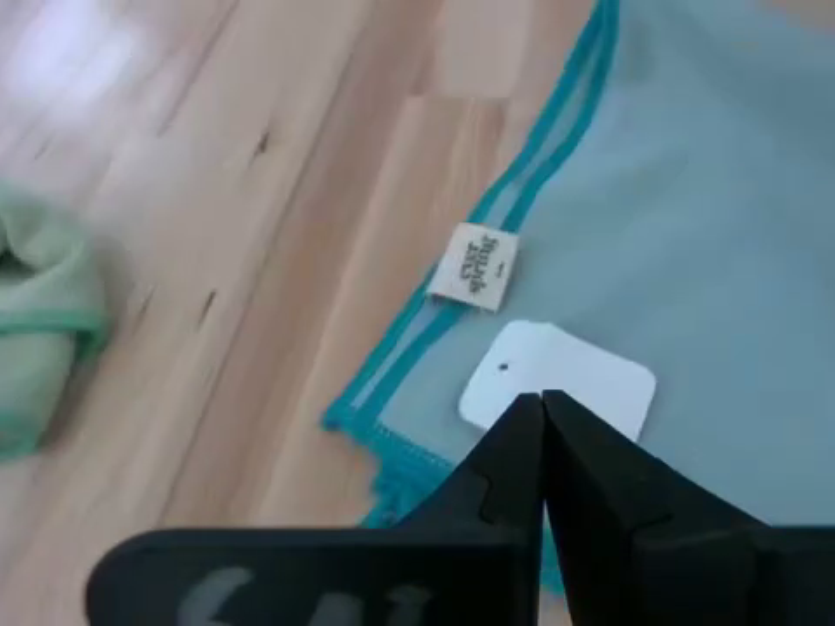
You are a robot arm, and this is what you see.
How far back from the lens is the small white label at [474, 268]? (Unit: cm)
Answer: 18.7 centimeters
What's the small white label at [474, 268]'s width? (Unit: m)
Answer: 0.023 meters
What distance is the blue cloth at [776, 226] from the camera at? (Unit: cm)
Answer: 17.9 centimeters
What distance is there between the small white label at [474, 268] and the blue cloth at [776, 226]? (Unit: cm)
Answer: 9.8 centimeters
